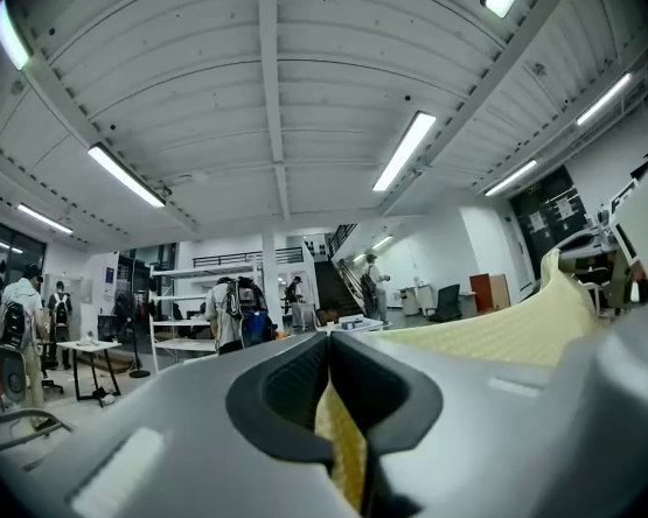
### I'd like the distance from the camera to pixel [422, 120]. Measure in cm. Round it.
113 centimeters

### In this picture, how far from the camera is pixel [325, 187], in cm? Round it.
271 centimeters

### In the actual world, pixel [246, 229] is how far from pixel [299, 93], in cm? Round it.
259 centimeters

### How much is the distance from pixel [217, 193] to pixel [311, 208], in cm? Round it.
170 centimeters

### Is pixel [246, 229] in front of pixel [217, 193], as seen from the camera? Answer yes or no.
no

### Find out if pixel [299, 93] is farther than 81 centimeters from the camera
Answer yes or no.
yes

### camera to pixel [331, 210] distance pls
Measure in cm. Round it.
352 centimeters

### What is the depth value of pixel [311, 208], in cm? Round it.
335 centimeters

